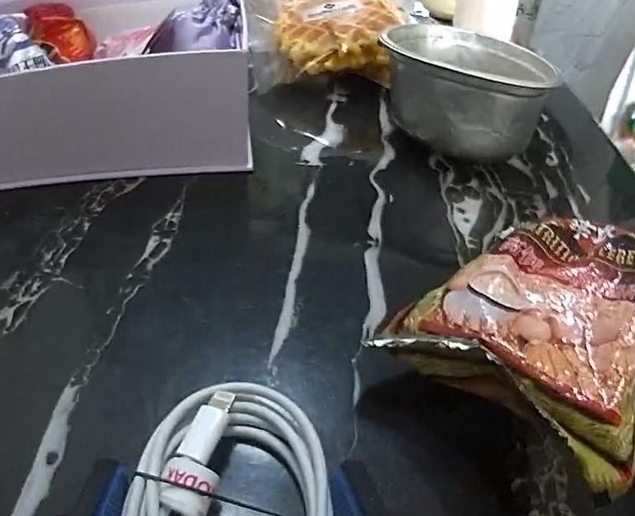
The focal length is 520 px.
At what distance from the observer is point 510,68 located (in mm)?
276

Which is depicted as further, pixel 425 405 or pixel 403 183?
pixel 403 183

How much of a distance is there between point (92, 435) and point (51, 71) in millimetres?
151

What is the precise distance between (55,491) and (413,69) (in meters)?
0.223

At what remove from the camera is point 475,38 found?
0.934 feet

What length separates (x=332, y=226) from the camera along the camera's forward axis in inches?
8.20

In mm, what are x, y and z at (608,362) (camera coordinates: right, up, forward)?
(73, -22, 112)

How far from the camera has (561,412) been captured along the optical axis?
4.29 inches

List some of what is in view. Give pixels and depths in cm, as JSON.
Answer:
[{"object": "red-gold snack bag", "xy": [552, 333], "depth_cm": 12.4}, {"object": "metal bowl", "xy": [468, 89], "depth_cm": 22.3}, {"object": "black marble table", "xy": [39, 350], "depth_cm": 14.6}]

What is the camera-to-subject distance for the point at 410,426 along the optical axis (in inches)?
5.54

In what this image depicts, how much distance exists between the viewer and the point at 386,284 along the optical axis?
0.607 ft

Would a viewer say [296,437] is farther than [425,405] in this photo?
No

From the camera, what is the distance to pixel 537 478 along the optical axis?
0.131m

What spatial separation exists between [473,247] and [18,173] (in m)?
0.206

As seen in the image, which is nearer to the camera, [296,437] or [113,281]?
[296,437]

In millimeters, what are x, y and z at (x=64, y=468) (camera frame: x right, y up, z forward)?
(-66, -55, 117)

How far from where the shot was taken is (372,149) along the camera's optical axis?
0.263m

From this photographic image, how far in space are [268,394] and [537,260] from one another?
86mm
